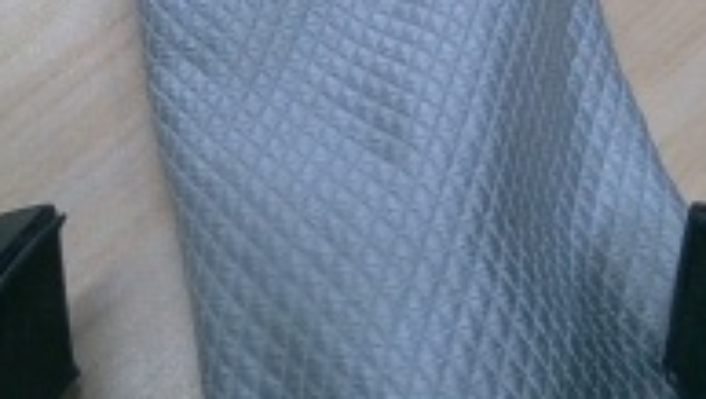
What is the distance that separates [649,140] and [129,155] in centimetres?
8.1

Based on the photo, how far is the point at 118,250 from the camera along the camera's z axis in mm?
111

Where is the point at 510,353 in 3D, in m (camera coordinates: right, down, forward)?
(0.016, 0.016, 0.084)

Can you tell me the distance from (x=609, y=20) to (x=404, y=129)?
58mm

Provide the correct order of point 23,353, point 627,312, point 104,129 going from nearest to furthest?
point 23,353
point 627,312
point 104,129

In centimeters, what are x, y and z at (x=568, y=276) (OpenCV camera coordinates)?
(2.5, 0.9, 9.4)

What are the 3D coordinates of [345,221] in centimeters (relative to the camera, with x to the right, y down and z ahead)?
(-0.1, 0.3, 9.4)

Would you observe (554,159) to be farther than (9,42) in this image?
No

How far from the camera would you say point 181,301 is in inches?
4.27

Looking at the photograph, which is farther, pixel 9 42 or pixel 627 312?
pixel 9 42

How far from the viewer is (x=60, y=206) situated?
114 millimetres

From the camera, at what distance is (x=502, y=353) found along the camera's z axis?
0.084m

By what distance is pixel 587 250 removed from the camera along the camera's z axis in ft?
0.322

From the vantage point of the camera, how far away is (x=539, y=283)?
0.297 ft

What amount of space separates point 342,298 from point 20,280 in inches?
1.36

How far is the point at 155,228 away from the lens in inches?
4.47

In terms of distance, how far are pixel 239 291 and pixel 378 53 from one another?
4.1cm

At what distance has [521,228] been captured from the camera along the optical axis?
92 mm

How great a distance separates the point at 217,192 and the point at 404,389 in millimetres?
41

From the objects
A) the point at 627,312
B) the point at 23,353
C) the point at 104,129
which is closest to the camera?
the point at 23,353

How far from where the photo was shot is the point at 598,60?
0.131m

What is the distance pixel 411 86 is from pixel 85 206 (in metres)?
0.050
